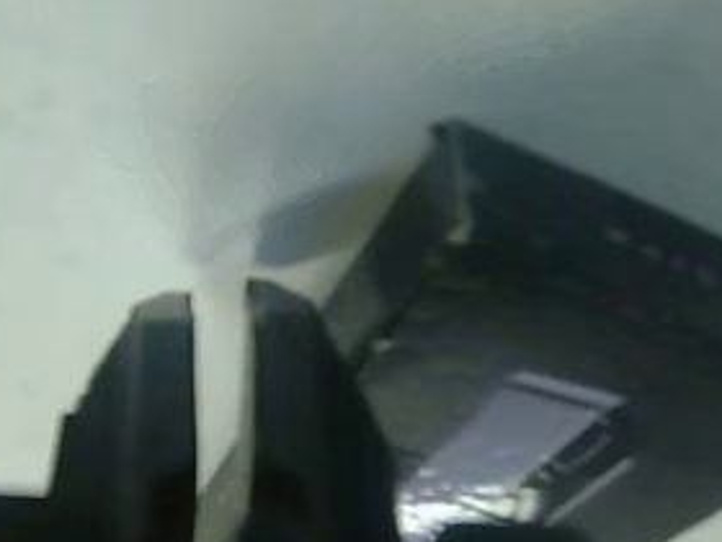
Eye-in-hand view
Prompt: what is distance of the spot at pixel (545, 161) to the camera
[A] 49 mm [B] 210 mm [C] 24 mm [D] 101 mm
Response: D

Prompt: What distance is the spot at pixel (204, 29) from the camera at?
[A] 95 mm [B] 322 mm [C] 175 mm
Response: A

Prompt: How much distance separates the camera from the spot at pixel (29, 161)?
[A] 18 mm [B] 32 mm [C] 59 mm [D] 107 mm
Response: D

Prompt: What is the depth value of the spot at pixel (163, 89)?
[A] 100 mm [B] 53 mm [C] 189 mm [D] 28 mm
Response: A

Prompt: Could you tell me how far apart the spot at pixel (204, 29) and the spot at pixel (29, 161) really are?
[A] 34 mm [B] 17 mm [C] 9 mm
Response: A

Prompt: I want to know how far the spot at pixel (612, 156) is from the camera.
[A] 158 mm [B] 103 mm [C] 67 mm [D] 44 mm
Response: B

